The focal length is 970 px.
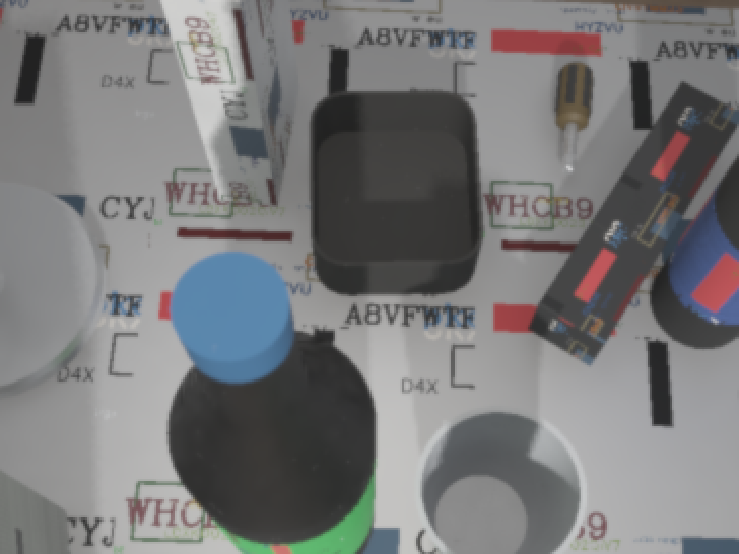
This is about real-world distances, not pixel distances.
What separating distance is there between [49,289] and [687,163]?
14.68 inches

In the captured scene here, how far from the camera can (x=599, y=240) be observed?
1.788ft

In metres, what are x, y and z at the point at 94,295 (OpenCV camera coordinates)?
(-0.156, 0.011, 0.559)

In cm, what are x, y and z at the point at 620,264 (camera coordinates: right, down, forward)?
(13.9, -0.7, 53.9)

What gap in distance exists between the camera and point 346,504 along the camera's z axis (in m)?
0.349

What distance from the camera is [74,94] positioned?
629 millimetres

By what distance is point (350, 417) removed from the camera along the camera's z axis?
1.084 feet

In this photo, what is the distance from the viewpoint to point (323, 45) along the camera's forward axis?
0.645m

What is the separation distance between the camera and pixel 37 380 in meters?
0.543

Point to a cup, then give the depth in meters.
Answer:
(500, 492), 0.522 meters

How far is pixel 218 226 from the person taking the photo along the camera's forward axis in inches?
23.32

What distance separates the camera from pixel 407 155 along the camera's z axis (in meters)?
0.609

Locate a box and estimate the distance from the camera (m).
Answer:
(634,224), 0.549 m

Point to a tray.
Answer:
(394,193)
